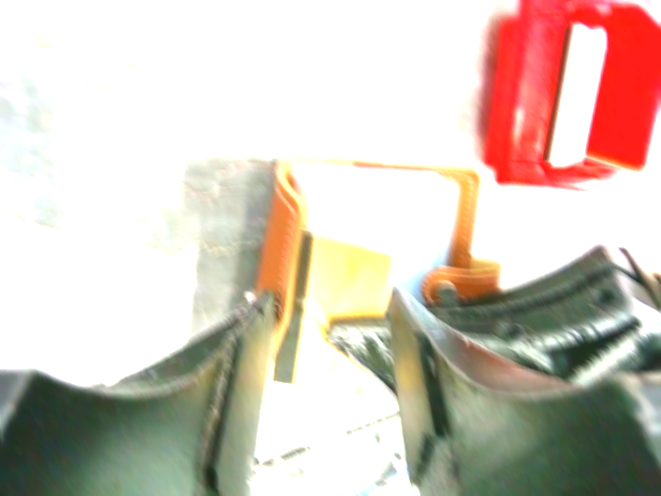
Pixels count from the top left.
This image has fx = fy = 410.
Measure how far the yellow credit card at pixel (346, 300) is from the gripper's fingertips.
3.5 centimetres.

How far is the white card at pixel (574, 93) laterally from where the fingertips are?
15.9 centimetres to the right.

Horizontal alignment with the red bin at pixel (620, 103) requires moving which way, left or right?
Right.

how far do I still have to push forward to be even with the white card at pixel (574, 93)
16.7 centimetres.

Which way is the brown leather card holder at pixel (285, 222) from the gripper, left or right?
Left.

